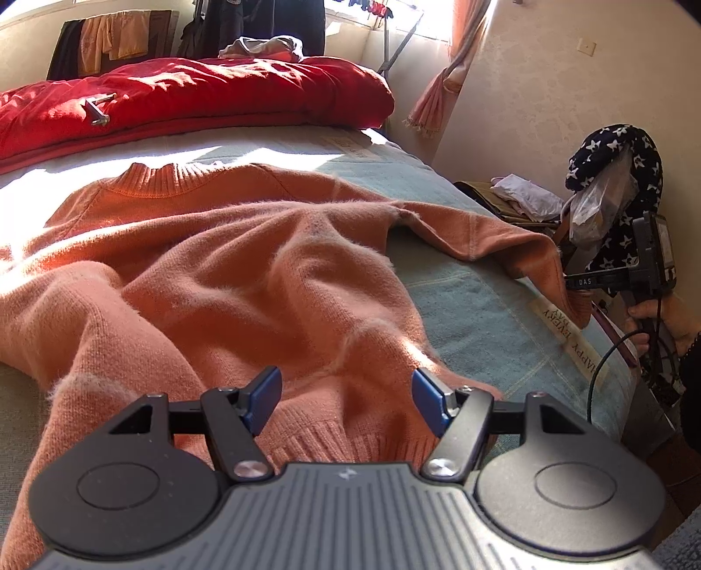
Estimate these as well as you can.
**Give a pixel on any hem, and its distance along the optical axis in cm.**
(333, 443), 14 centimetres

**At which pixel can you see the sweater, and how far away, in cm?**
(228, 272), 24 centimetres

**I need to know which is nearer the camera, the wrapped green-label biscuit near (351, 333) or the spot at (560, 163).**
No wrapped green-label biscuit visible

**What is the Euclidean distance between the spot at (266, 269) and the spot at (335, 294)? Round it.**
6 centimetres

